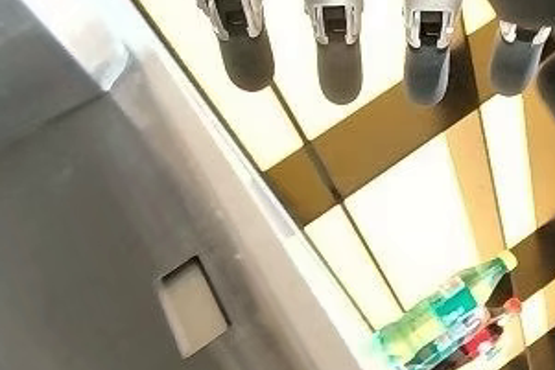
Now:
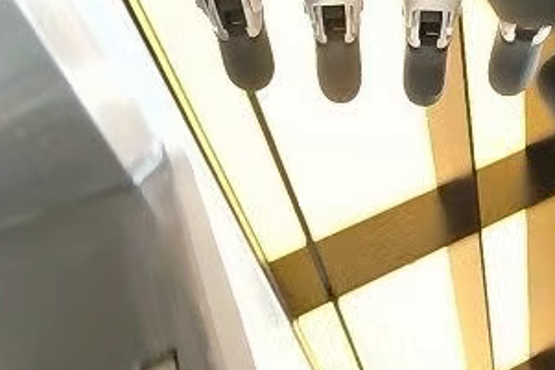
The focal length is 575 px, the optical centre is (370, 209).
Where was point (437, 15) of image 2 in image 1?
on the gripper
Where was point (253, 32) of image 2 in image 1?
on the gripper
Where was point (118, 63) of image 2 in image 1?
out of view
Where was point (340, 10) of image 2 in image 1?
on the gripper
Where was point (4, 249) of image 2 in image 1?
out of view
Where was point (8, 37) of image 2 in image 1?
out of view
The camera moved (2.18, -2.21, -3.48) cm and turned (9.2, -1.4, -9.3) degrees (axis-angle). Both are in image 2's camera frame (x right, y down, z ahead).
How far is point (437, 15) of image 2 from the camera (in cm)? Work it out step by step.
Same point in image 1: it moves with the camera, so can't triangulate
Depth ≈ 15.6 cm
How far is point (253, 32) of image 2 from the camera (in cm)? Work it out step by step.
Same point in image 1: it moves with the camera, so can't triangulate
Depth ≈ 15.0 cm
